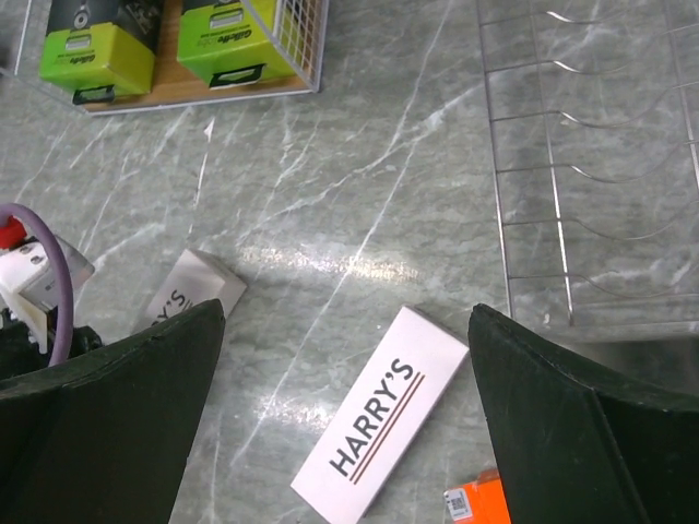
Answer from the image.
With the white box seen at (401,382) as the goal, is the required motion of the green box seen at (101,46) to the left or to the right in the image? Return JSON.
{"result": "right"}
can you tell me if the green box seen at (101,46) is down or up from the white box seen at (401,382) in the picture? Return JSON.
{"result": "up"}
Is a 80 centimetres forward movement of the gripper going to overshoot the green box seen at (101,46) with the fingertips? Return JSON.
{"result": true}
